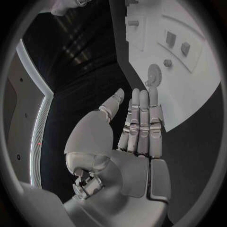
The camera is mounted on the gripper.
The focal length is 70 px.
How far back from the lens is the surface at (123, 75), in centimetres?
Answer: 108.2 centimetres
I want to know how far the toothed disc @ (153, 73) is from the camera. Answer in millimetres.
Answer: 160 millimetres
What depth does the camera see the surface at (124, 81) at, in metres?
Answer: 1.014 metres
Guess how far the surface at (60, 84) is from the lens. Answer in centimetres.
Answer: 128.6 centimetres
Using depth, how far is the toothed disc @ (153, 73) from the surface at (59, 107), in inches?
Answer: 63.5 inches
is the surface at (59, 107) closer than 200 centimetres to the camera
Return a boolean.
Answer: True
